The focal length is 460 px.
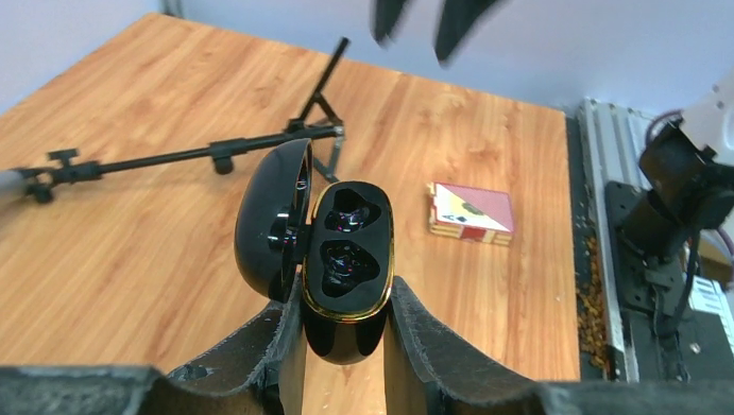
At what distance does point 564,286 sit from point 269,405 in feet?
1.571

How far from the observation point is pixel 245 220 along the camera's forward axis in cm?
10.3

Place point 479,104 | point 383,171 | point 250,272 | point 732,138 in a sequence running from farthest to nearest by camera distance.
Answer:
1. point 479,104
2. point 383,171
3. point 732,138
4. point 250,272

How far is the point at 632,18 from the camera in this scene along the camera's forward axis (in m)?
0.669

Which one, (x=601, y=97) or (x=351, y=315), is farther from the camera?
(x=601, y=97)

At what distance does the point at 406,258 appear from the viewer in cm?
48.2

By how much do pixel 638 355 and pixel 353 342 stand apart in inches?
16.99

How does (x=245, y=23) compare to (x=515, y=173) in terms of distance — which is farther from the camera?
(x=245, y=23)

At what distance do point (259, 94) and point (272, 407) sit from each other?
635mm

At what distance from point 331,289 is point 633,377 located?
0.422 metres

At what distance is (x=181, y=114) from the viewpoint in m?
0.601

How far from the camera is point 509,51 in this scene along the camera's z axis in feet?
2.424

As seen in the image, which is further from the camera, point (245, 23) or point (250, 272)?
point (245, 23)

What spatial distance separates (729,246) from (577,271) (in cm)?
19.0

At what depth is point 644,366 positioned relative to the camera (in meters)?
0.429

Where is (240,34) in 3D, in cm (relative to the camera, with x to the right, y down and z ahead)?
(-21.1, -28.7, 76.9)

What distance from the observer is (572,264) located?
50.5cm

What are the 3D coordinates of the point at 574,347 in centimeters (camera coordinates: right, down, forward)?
(19.5, 13.3, 43.2)

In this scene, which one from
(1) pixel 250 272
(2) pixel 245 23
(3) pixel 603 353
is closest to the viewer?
(1) pixel 250 272

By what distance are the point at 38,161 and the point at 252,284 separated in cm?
54.0

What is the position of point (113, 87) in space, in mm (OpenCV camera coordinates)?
(-349, -165, 623)

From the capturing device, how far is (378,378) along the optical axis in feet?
1.267

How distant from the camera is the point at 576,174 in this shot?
64.7cm
